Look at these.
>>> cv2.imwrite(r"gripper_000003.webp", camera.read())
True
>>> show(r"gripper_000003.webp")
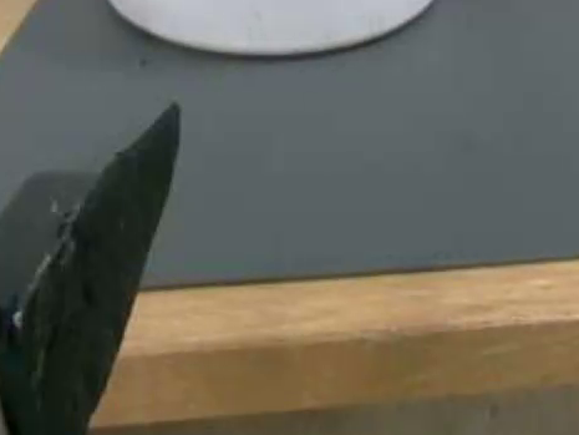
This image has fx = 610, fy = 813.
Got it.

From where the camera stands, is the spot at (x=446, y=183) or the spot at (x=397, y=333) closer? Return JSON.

{"estimate": "spot at (x=397, y=333)"}

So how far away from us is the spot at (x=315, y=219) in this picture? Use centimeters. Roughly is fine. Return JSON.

{"estimate_cm": 20}

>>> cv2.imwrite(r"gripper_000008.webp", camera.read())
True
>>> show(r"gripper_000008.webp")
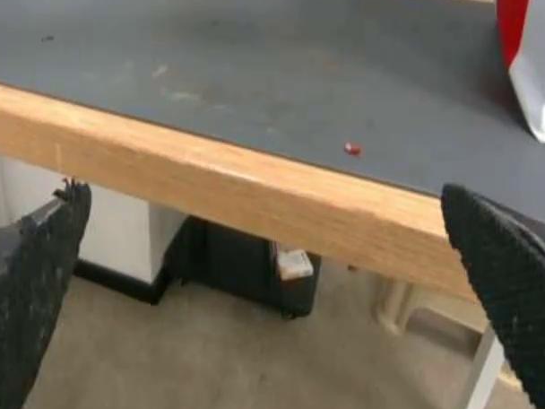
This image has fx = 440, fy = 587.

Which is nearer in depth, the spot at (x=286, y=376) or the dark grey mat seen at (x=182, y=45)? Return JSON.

{"estimate": "dark grey mat seen at (x=182, y=45)"}

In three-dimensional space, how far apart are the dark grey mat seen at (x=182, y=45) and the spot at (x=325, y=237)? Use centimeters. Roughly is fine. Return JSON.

{"estimate_cm": 18}

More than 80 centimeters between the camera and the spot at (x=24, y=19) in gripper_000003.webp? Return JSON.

{"estimate": false}

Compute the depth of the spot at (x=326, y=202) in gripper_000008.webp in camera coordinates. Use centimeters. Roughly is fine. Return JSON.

{"estimate_cm": 20}

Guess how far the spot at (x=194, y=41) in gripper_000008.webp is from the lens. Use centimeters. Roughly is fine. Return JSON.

{"estimate_cm": 33}

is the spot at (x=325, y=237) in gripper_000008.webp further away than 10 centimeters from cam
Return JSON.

{"estimate": true}

